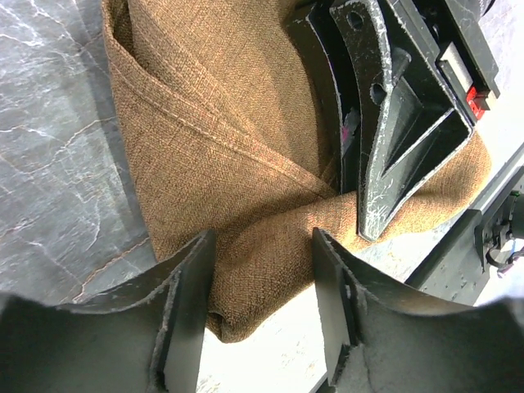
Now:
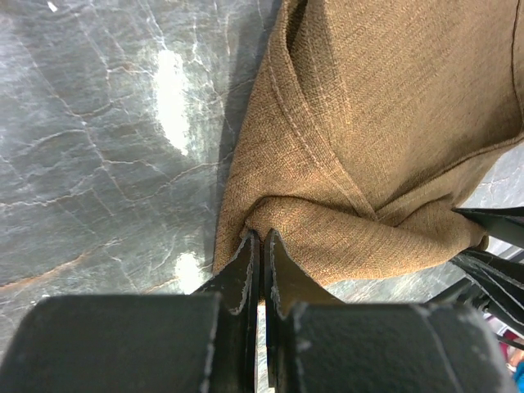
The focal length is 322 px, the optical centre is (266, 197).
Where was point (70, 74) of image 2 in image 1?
out of view
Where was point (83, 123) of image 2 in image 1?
out of view
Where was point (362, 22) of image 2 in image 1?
out of view
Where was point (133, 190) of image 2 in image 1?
[24, 161]
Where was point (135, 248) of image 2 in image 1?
[54, 227]
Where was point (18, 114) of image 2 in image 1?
out of view
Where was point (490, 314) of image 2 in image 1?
[517, 239]
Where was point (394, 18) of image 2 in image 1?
out of view
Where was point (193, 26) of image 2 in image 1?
out of view
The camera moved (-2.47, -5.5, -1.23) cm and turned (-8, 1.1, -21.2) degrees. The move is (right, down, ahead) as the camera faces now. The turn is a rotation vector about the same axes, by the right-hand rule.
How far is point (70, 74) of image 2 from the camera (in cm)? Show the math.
In image 1: out of view, so can't triangulate
Depth by eye: about 9.1 cm
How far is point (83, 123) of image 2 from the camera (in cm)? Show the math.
In image 1: out of view, so can't triangulate
Depth by eye: about 9.8 cm
